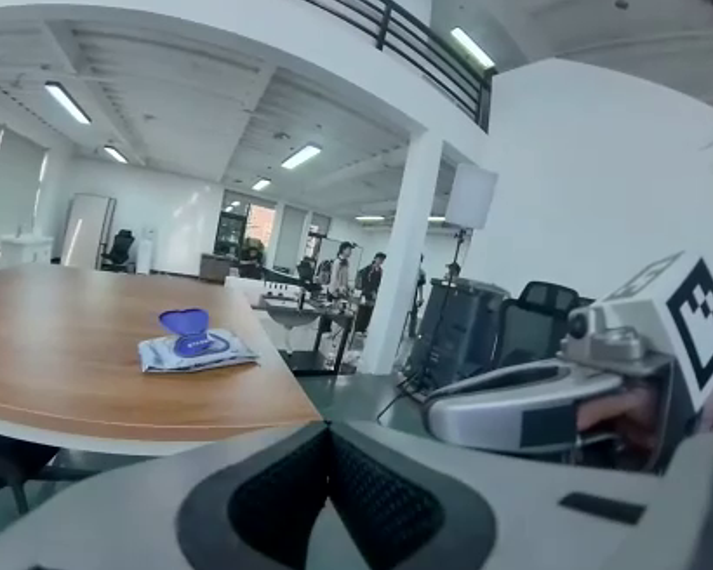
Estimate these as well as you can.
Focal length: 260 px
more distant of point (112, 162) / point (512, 301): Point (112, 162)
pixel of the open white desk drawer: Can't see any open white desk drawer
can see the pack: True
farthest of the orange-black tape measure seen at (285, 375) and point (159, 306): Not in the image
